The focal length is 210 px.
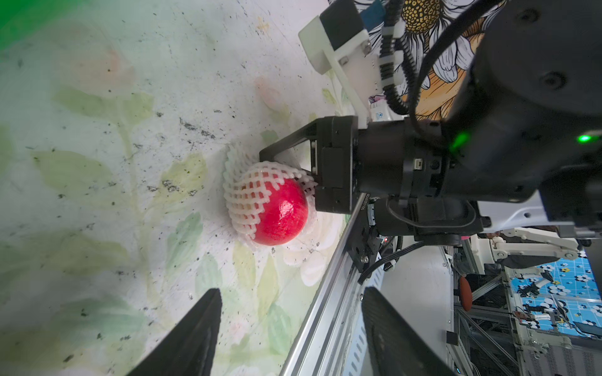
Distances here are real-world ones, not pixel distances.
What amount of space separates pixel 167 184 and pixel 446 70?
578mm

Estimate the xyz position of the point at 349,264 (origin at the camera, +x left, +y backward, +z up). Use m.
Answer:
(-0.081, -0.312, -0.115)

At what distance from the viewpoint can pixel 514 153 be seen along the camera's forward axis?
0.368 feet

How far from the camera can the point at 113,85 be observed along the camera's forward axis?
0.15 metres

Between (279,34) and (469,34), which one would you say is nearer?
(279,34)

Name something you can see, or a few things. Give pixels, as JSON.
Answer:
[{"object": "white foam net", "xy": [251, 192]}]

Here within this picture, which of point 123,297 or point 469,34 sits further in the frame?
point 469,34

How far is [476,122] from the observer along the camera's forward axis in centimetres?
11.4

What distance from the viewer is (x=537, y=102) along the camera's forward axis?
93mm

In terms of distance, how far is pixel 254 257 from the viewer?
0.20 meters

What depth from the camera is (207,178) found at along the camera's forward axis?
0.602ft

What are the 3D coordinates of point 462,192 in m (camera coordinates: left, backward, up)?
(-0.113, -0.142, -0.007)

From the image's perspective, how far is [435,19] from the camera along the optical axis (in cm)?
43.2

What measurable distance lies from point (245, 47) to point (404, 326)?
10.85 inches

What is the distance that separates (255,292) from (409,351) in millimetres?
159

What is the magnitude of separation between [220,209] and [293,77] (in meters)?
0.21

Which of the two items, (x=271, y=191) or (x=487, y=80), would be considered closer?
(x=487, y=80)

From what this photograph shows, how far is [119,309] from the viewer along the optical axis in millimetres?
129
